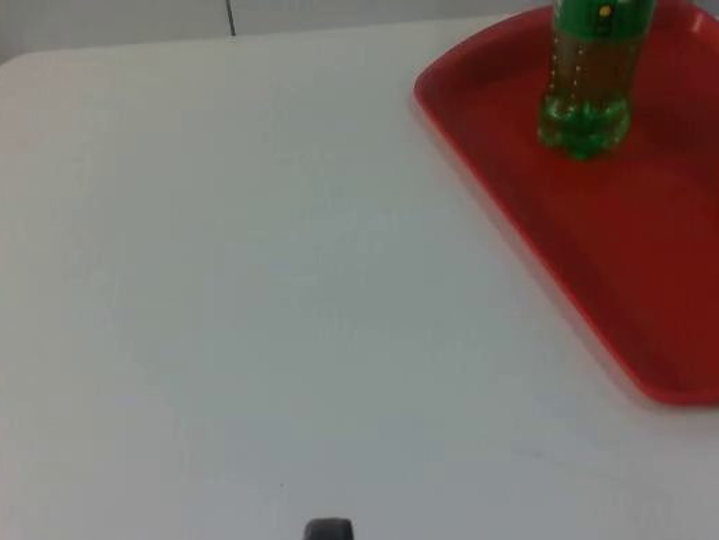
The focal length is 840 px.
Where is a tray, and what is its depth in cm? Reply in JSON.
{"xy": [642, 301], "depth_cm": 51.0}
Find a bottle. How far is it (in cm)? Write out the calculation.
Position in the image: (586, 83)
Opposite edges: (550, 69), (632, 82)
Span in the image = √((632 − 550)² + (82 − 69)²) = 83 px
True span ≈ 5.3 cm
Depth = focal length × true span / span in the image = 840 × 5.3 / 83 = 53.6 cm
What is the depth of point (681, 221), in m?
0.550
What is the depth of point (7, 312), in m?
0.548
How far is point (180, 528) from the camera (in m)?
0.437
